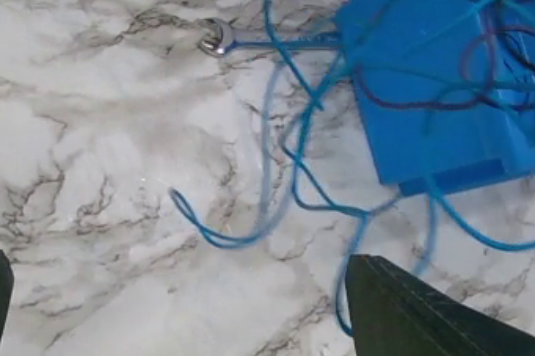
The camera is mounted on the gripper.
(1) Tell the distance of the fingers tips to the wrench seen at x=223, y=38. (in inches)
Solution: 10in
